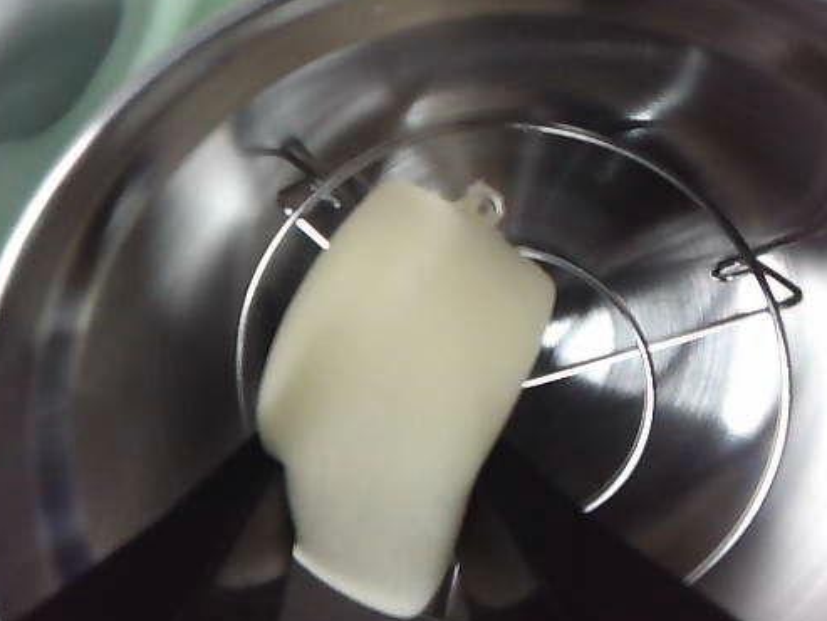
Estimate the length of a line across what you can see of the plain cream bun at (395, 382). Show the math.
True size ~ 3.4 cm
Endpoints: (277, 333), (502, 427)
Size in the image = sqrt((502 - 277)**2 + (427 - 333)**2) = 244 px
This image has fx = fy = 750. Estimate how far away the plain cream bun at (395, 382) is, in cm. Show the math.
Depth = focal length * true size / size in the image = 750 * 3.4 / 244 = 10.5 cm
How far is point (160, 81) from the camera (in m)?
0.094
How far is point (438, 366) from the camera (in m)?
0.105
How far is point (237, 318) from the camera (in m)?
0.164
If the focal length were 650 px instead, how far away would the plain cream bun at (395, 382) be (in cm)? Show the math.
Depth = focal length * true size / size in the image = 650 * 3.4 / 244 = 9.1 cm
